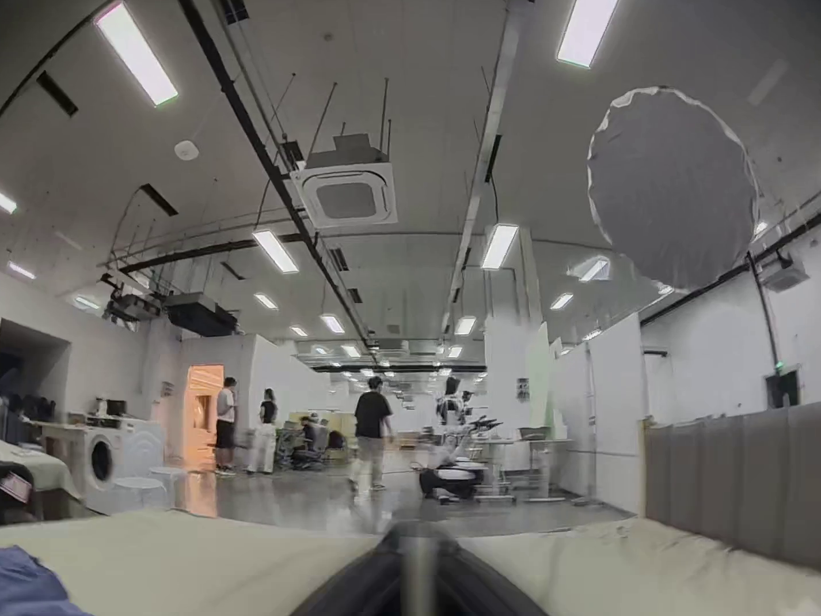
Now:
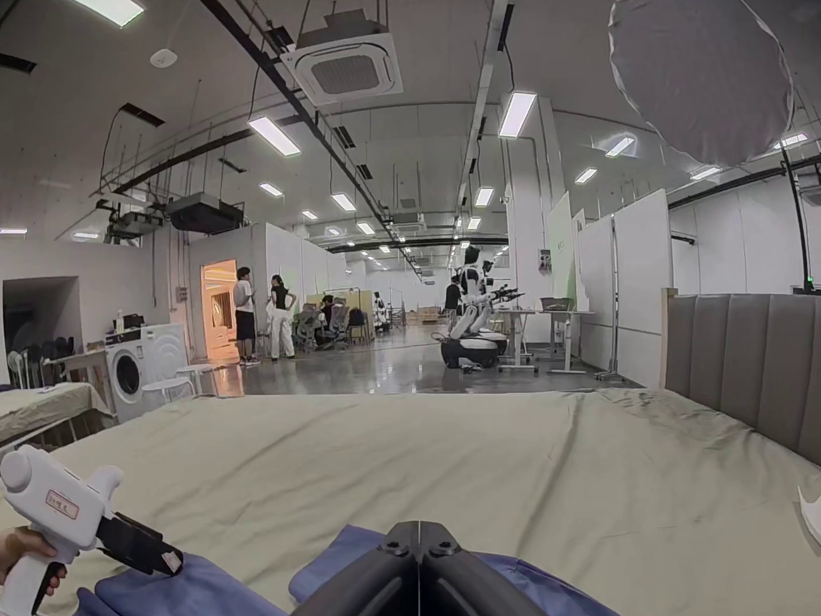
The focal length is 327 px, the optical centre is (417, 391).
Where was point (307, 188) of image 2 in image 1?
[299, 305]
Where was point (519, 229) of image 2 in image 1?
[497, 357]
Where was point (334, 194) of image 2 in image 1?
[325, 314]
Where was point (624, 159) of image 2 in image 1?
[597, 282]
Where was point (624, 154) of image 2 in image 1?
[597, 278]
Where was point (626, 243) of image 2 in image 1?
[600, 368]
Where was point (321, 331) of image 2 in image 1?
[301, 450]
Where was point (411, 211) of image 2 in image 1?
[396, 337]
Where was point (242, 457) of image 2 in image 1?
[216, 592]
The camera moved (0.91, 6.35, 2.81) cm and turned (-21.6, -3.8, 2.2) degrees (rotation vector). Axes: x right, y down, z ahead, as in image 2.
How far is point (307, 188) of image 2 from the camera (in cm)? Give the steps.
Match in image 1: (299, 305)
Lens distortion: too large to triangulate
Depth ≈ 700.8 cm
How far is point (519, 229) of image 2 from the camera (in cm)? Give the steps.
Match in image 1: (497, 357)
Lens distortion: too large to triangulate
Depth ≈ 567.6 cm
